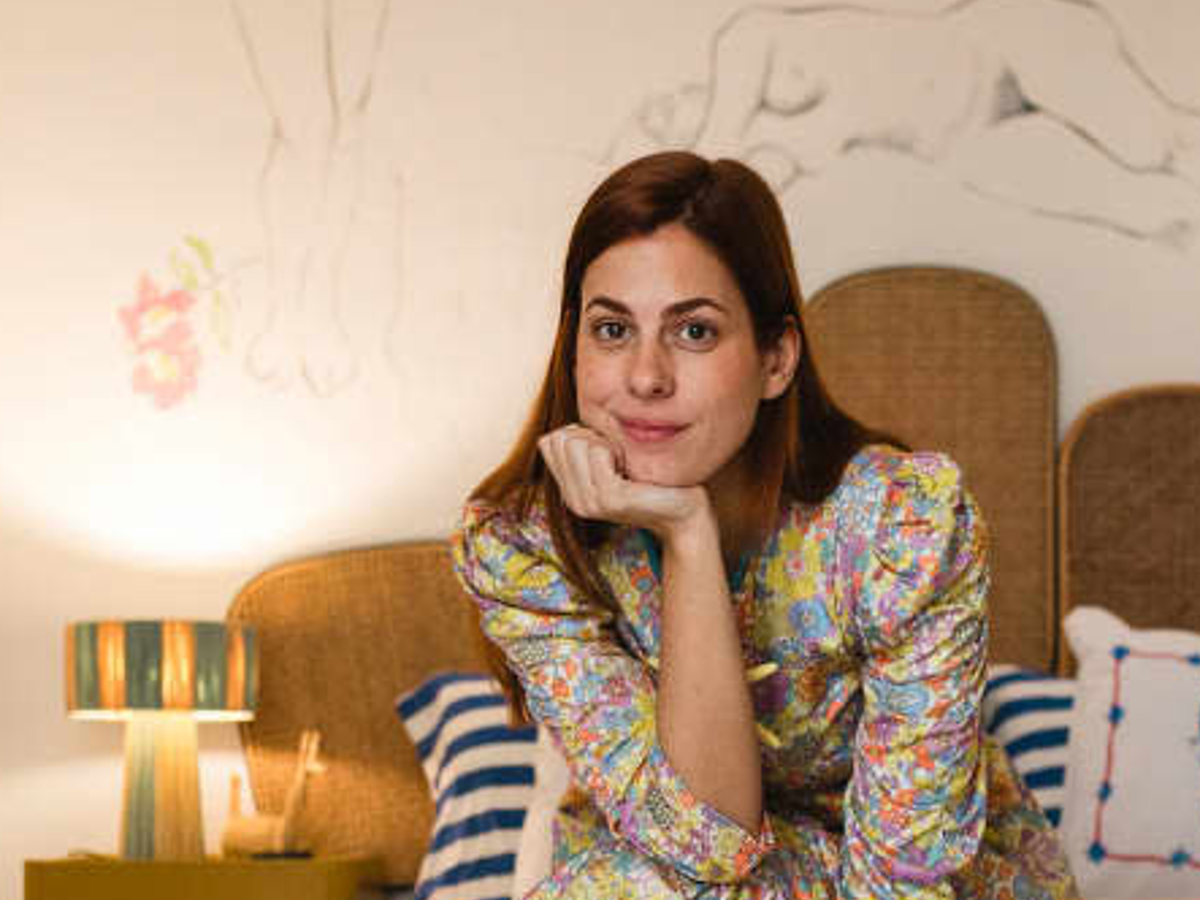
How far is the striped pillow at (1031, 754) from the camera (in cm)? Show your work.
Endpoints: (1066, 677), (1050, 826)
True size ≈ 19.8 cm
Size in the image = √((1066 - 1050)² + (826 - 677)²) = 150 px
Focal length ≈ 2820 px
Depth = focal length × true size / size in the image = 2820 × 19.8 / 150 = 372.2 cm
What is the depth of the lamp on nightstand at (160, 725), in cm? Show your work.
Endpoints: (160, 619), (160, 862)
True size ≈ 34.7 cm
Size in the image = 862 - 619 = 243 px
Depth = focal length × true size / size in the image = 2820 × 34.7 / 243 = 402.7 cm
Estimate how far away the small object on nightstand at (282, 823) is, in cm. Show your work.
Endpoints: (306, 730), (284, 856)
True size ≈ 19.1 cm
Size in the image = √((306 - 284)² + (856 - 730)²) = 128 px
Depth = focal length × true size / size in the image = 2820 × 19.1 / 128 = 420.8 cm
